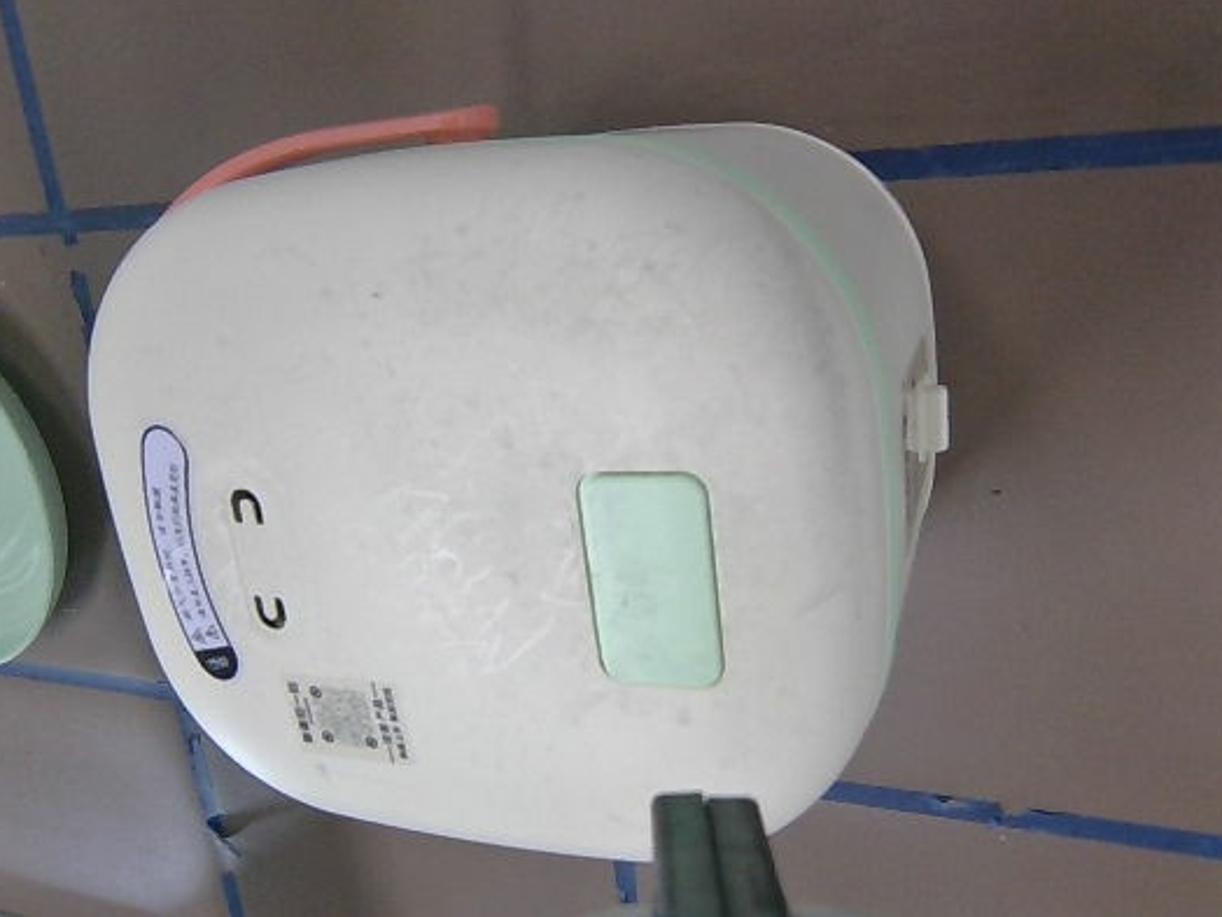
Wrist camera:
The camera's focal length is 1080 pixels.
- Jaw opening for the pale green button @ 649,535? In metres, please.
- Close to 0.025 m.
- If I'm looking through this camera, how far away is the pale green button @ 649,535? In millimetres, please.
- Roughly 205 mm from the viewpoint.
